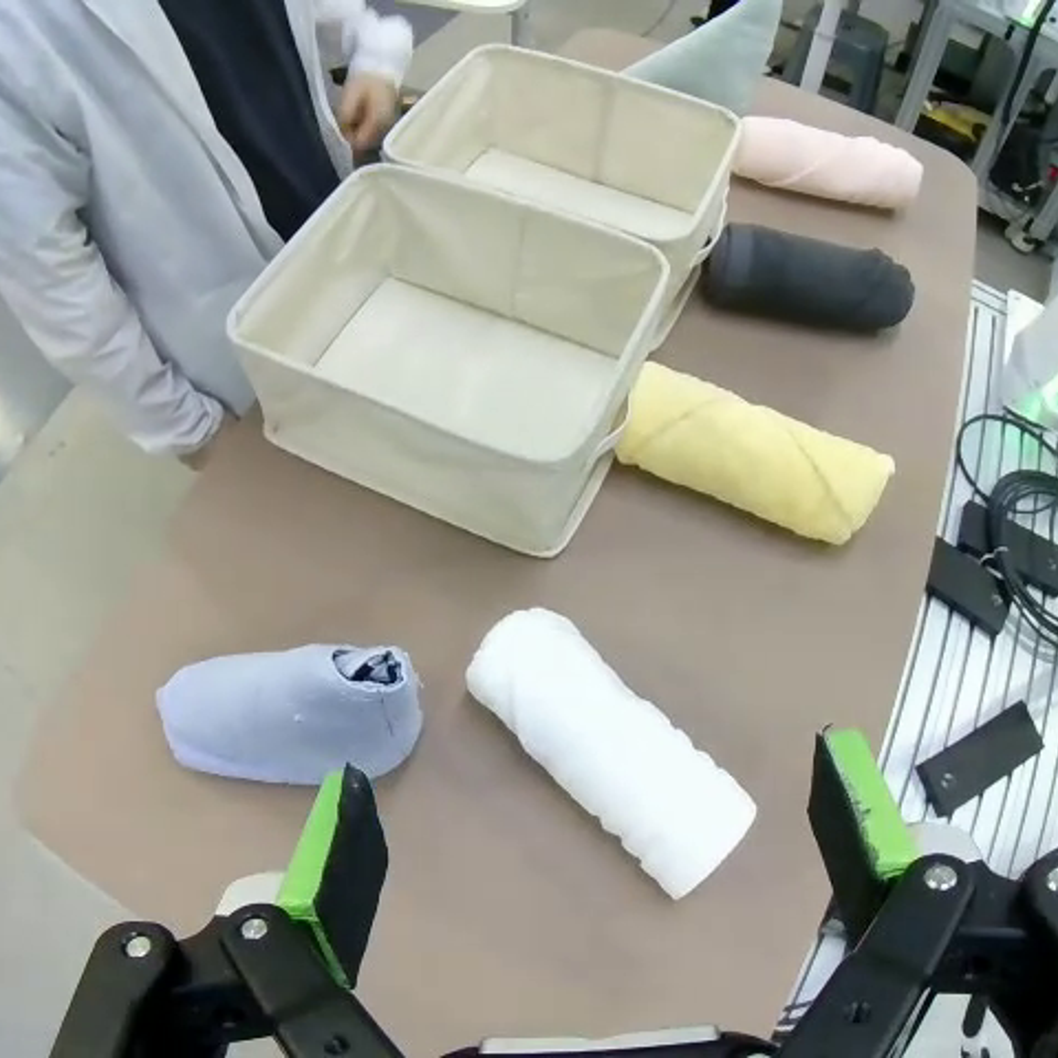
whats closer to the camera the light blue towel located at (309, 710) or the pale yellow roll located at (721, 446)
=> light blue towel
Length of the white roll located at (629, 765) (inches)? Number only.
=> 8.2
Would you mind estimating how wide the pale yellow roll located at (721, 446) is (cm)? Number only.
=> 7.8
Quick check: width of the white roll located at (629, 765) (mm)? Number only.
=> 76
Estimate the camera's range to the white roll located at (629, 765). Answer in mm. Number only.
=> 474
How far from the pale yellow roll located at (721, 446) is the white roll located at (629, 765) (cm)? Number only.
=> 25.4
